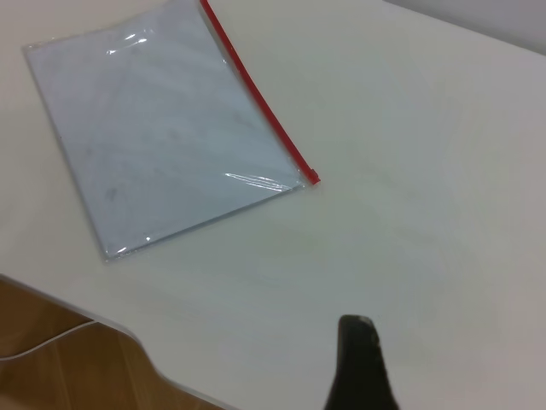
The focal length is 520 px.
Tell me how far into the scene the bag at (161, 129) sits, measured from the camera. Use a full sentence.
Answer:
From the viewpoint of this photo, the bag at (161, 129) is 58.1 cm away.
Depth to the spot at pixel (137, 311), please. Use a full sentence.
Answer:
In camera coordinates, the spot at pixel (137, 311) has a depth of 47.4 cm.
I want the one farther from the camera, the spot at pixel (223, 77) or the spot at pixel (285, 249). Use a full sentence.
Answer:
From the camera's viewpoint, the farther of the spot at pixel (223, 77) and the spot at pixel (285, 249) is the spot at pixel (223, 77).
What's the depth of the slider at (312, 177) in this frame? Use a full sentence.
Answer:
Seen from the camera, the slider at (312, 177) lies at a depth of 56.3 cm.
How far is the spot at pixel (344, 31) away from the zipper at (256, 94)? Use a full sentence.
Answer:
Between the spot at pixel (344, 31) and the zipper at (256, 94), the distance is 16.8 cm.
